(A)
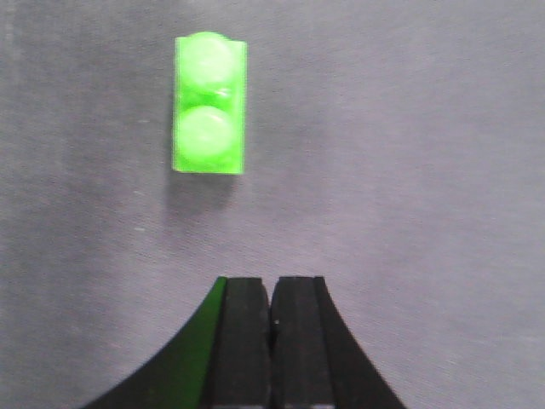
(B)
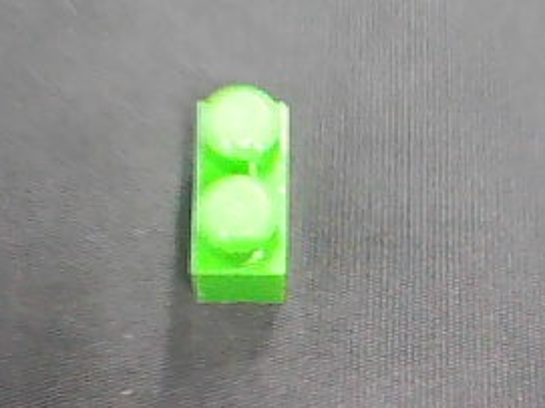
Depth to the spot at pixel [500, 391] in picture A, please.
0.233 metres
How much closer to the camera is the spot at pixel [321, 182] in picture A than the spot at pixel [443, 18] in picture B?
0.169 metres
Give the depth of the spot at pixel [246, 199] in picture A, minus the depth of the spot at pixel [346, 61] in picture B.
-0.158 metres
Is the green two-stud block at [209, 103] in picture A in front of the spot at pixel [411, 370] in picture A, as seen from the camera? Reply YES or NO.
YES
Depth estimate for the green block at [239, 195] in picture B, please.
0.316 metres
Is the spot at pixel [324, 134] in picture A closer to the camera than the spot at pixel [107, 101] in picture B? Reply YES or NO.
YES
